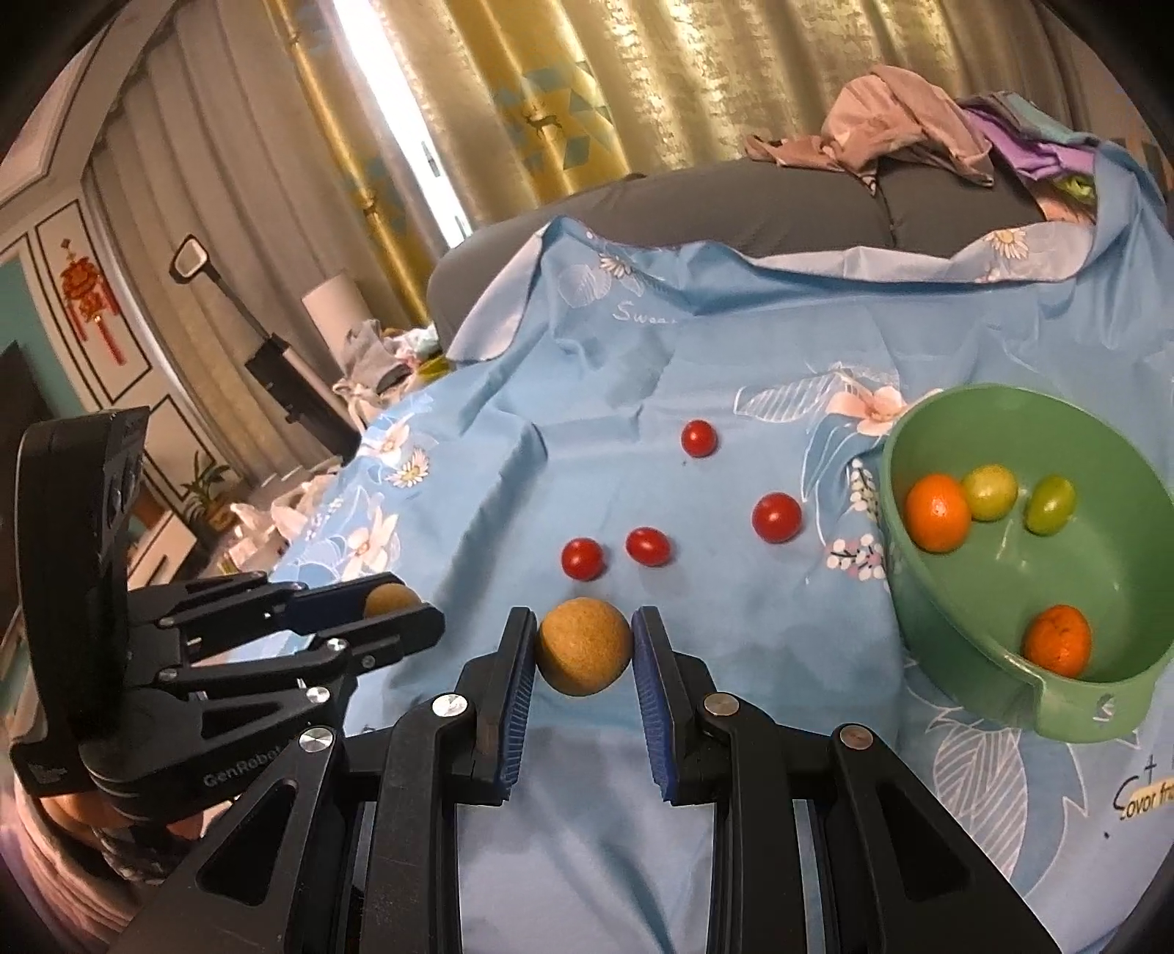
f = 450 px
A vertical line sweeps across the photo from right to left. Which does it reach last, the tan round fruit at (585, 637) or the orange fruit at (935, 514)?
The tan round fruit.
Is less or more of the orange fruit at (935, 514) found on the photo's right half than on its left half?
More.
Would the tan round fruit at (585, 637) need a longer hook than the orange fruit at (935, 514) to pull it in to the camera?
No.
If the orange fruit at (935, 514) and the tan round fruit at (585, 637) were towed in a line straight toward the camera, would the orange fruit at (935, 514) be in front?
No.
